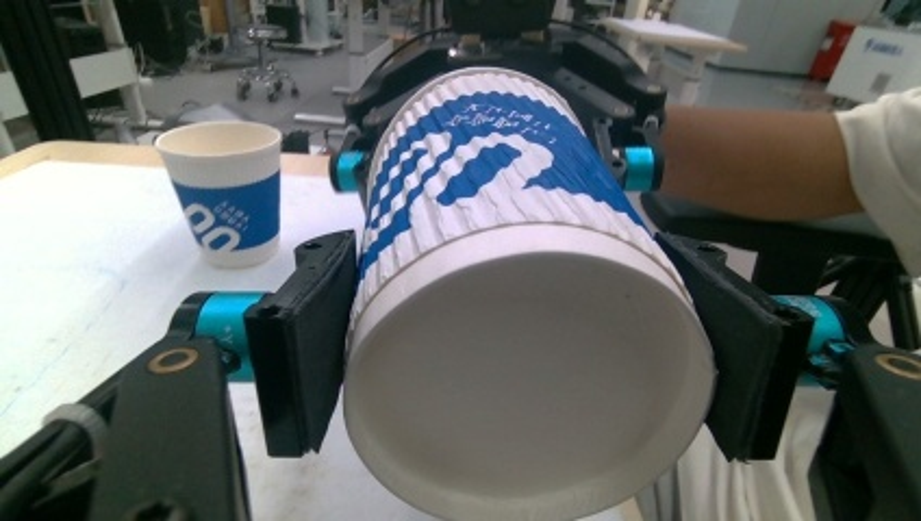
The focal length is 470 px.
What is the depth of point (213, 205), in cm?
31.8
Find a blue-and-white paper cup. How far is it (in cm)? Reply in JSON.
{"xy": [528, 374], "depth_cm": 7.5}
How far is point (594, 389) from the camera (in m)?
0.077
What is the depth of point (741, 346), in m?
0.073
